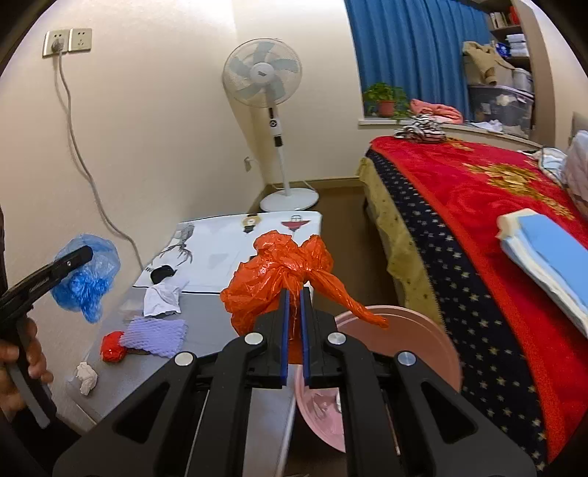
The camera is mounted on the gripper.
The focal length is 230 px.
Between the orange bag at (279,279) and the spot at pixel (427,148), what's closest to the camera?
The orange bag at (279,279) is nearer the lens.

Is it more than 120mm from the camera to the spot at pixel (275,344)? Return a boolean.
false

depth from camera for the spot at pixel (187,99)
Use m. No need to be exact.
Around 0.72m.

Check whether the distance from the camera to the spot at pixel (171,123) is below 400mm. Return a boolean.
false

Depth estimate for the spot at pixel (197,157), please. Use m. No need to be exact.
The spot at pixel (197,157) sits about 0.84m away.

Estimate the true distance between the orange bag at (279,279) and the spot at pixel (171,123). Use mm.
~798mm

